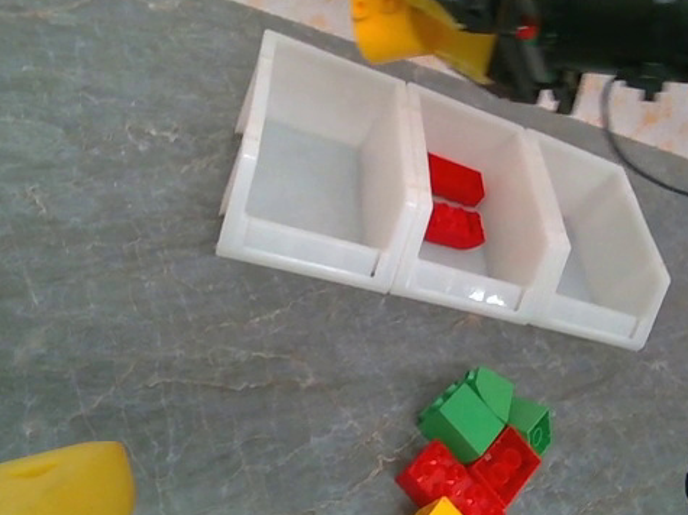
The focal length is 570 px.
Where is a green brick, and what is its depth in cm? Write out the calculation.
Position in the image: (458, 418)
Edges: (436, 399), (485, 450)
Size in the image = sqrt((485 - 436)**2 + (450 - 399)**2) = 71 px
Physical size ~ 4.4 cm
Depth = focal length * physical size / size in the image = 570 * 4.4 / 71 = 35.3 cm
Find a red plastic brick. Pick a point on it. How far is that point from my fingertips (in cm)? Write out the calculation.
Where the fingertips would meet: pixel (405, 468), depth ~ 9.4 cm
Red plastic brick: pixel (510, 462), depth ~ 37.2 cm
Forward = object depth - fingertip depth = 37.2 - 9.4 = 27.8 cm
Right of the fingertips ~ 7.2 cm
Down from the fingertips ~ 9.9 cm
Total distance = sqrt(forward**2 + right**2 + down**2) = sqrt(27.8**2 + 7.2**2 + 9.9**2) = 30.4 cm
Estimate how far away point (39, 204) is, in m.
0.352
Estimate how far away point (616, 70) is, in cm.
23.8
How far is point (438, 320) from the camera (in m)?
0.445
